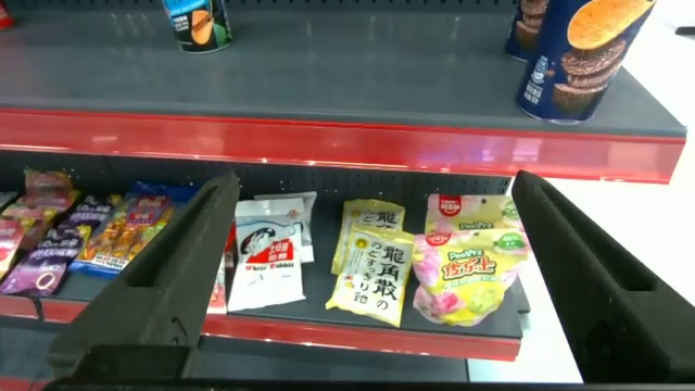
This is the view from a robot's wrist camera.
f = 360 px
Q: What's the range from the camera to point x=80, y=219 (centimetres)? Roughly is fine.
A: About 77 cm.
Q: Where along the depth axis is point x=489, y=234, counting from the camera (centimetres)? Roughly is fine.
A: Roughly 50 cm.
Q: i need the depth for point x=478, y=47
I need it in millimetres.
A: Looks like 415 mm.
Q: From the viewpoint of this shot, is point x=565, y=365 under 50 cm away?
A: No
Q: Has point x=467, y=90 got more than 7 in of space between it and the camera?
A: Yes
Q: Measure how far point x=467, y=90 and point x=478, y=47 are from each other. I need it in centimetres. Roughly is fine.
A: About 11 cm, straight-line.
